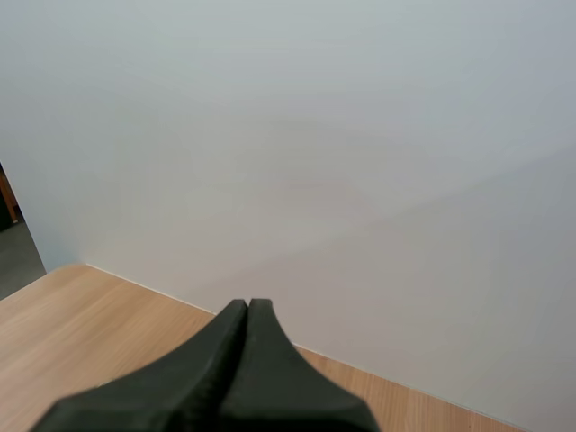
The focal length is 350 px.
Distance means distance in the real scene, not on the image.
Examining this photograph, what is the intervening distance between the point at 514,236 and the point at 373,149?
0.566 ft

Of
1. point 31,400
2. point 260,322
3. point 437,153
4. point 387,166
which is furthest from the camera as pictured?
point 31,400

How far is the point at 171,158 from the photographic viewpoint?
0.491m

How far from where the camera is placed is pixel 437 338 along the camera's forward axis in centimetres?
45.5

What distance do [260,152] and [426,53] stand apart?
8.26 inches

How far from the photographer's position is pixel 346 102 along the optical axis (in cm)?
36.5

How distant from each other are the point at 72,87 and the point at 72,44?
6.1 cm

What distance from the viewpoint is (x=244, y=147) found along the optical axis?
1.434ft

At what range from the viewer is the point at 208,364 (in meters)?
0.070

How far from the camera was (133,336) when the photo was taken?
1.811 feet

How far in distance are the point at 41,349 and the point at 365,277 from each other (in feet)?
1.614

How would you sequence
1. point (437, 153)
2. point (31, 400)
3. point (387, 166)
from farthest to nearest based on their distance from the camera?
point (31, 400), point (387, 166), point (437, 153)

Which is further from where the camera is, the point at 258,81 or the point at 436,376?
the point at 436,376

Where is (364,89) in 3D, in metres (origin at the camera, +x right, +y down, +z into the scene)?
(0.076, -0.132, 0.353)

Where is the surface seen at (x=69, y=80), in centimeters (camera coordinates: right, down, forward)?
(-31.6, -20.0, 49.5)

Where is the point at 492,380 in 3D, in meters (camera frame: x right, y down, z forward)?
(0.264, 0.210, 0.450)

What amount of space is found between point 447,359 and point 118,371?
460 mm

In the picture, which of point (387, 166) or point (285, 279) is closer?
point (387, 166)

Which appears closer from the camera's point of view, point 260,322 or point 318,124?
point 260,322

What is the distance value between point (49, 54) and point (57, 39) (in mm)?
32

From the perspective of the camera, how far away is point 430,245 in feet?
1.317

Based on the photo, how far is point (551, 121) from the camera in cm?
30.5

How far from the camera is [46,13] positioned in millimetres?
458
